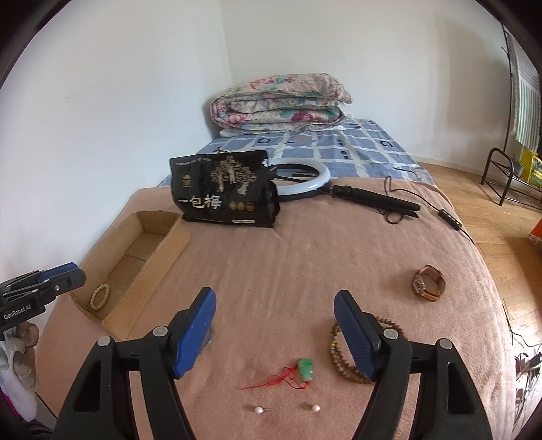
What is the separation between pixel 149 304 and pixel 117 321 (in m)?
0.07

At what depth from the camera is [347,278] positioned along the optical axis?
0.990ft

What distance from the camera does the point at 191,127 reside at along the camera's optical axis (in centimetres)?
89.8

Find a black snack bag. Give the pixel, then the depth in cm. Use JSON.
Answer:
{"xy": [224, 191], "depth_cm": 40.4}

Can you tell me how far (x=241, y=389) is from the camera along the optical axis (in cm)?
19.6

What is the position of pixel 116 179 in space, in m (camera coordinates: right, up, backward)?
(-0.511, 0.183, -0.523)

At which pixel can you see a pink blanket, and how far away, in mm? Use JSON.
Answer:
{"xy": [288, 270], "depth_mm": 328}

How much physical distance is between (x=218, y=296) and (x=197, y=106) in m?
1.03

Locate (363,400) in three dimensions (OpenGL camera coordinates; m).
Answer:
(0.104, -0.190, -0.166)

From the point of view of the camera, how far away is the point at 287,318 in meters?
0.27

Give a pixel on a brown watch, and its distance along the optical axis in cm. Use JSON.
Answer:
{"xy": [429, 283], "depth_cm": 26.3}

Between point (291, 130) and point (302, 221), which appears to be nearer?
point (302, 221)

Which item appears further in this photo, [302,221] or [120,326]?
[302,221]

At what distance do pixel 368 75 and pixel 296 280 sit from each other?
1531mm

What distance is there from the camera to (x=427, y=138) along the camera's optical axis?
1202 mm

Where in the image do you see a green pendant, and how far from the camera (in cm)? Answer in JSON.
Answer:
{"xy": [305, 369], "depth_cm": 20.8}

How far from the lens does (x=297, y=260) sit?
13.47 inches

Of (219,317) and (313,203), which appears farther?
(313,203)

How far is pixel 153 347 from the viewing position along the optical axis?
2.44 inches

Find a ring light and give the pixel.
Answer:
[318,179]

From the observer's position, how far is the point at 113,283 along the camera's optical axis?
334 mm

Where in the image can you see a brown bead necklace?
[339, 352]

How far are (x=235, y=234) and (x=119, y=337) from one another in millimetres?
295
